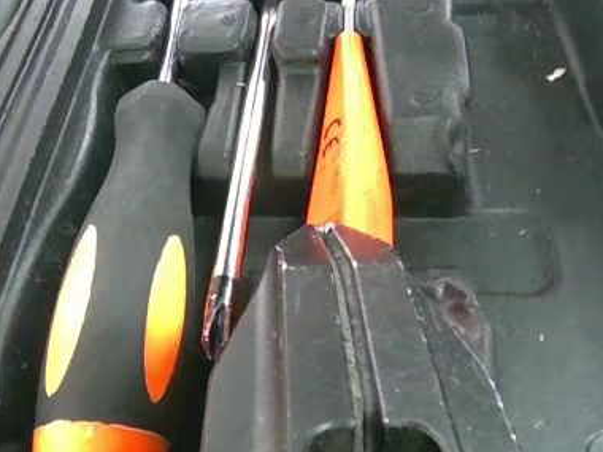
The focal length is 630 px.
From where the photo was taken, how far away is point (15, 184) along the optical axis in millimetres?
117

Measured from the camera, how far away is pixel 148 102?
0.435ft

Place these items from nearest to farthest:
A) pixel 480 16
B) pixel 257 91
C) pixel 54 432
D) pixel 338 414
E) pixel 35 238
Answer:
1. pixel 338 414
2. pixel 54 432
3. pixel 35 238
4. pixel 257 91
5. pixel 480 16

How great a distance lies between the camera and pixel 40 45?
143mm

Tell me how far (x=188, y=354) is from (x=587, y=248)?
0.082 meters

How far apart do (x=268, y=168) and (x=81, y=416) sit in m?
0.062

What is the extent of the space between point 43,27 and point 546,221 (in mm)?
122

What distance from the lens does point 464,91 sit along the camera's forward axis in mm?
131

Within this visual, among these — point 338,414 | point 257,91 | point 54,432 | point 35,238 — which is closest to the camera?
point 338,414

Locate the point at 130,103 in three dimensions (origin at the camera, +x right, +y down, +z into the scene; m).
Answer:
(-0.037, -0.027, 0.134)

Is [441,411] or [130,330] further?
[130,330]

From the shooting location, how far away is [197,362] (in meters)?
0.110

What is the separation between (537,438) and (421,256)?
0.130 ft

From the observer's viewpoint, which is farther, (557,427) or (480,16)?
(480,16)

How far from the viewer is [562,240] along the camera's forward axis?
0.427ft

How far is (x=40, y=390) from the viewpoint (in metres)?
0.100

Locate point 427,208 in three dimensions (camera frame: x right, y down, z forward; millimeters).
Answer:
(26, -4, 132)

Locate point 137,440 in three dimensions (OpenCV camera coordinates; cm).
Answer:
(-2.5, 3.3, 9.5)

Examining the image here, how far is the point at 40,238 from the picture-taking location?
0.388 ft

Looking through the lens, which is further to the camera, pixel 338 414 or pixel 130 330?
pixel 130 330

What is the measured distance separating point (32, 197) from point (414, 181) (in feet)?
0.248

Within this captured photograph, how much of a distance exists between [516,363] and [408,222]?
0.035 meters

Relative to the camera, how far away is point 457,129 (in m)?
0.127
